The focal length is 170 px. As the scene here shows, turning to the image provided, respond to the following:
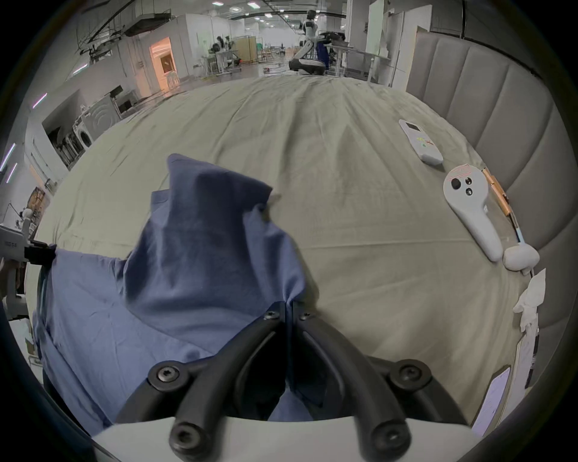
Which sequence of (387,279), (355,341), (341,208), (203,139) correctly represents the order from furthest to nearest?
1. (203,139)
2. (341,208)
3. (387,279)
4. (355,341)

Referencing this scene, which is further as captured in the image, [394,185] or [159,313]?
[394,185]

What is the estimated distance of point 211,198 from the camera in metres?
0.129

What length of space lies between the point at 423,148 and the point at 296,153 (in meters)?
0.203

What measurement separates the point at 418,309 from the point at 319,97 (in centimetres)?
42.5

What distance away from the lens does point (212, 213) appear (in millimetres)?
128

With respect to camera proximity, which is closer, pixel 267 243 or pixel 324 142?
pixel 267 243

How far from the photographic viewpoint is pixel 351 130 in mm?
224

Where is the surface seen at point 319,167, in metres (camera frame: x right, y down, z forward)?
(0.034, -0.070, 0.177)

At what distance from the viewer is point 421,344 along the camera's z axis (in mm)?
87

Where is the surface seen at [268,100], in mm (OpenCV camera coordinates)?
(-45, -288, 303)

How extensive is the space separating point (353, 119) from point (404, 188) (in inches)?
6.78

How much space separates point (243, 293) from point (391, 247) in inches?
4.89

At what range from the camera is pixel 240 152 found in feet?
0.646

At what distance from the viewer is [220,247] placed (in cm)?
12.2

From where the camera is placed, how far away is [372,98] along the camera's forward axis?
0.341 metres

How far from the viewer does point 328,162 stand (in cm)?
18.2

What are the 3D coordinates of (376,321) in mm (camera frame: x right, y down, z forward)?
(62, 64, 101)

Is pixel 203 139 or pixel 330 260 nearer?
pixel 330 260

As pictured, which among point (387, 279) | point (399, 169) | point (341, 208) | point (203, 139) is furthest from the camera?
point (203, 139)

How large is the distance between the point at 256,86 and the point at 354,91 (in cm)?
29.4

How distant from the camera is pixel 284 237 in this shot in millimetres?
130
